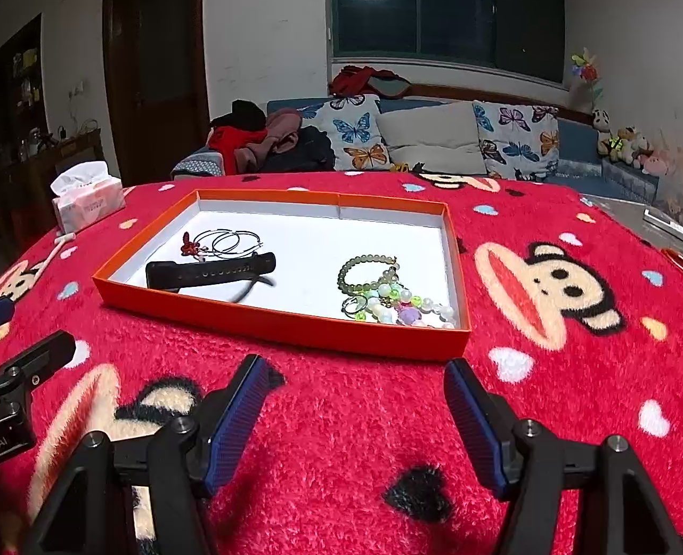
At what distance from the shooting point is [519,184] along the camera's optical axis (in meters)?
0.476

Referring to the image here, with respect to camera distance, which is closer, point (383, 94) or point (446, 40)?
point (383, 94)

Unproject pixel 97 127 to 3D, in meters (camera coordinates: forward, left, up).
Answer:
(1.797, 1.892, 1.136)

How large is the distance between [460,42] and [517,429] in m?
2.977

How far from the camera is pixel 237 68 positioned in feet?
5.515

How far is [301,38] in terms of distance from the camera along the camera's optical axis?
62.67 inches

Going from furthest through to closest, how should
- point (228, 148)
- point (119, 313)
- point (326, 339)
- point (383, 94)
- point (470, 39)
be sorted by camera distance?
1. point (470, 39)
2. point (383, 94)
3. point (228, 148)
4. point (119, 313)
5. point (326, 339)

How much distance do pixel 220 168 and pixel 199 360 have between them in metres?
1.283

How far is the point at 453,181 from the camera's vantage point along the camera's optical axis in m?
0.476

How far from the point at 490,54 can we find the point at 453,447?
3.049 m

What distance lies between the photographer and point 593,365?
0.571ft

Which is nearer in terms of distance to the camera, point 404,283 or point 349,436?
point 349,436

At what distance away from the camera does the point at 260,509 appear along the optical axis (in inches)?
4.73

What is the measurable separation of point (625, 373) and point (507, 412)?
0.181 meters

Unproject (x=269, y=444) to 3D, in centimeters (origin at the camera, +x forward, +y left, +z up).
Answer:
(15.1, 3.8, -8.6)

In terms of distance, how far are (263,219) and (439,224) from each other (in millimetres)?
195

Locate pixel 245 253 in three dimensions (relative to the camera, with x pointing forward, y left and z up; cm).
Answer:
(30.3, 9.1, 2.3)

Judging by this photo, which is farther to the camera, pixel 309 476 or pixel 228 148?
pixel 228 148

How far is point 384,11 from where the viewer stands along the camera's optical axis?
76.87 inches

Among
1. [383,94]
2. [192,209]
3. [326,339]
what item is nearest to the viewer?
[326,339]

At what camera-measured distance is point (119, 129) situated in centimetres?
183.8

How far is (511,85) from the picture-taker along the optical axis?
81.70 inches

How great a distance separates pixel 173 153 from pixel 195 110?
37.2 cm
